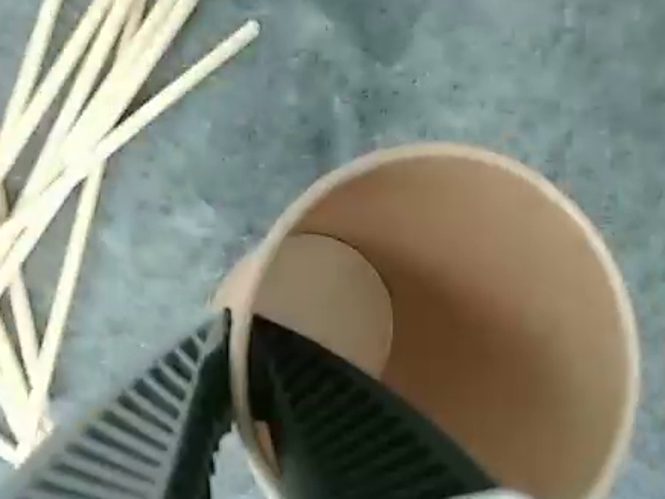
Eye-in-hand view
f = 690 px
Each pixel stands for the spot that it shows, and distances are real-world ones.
### How far do you reckon point (47, 215) is from point (242, 213)? Tell me briefly.
Straight line: 0.067 meters.

### camera-to-point (14, 390) minus camera-to-point (620, 426)? Tell me briefly.
About 0.118 meters further away.

### What's the camera's distance to point (242, 213)? Tell me briefly.
Roughly 0.225 meters from the viewpoint.

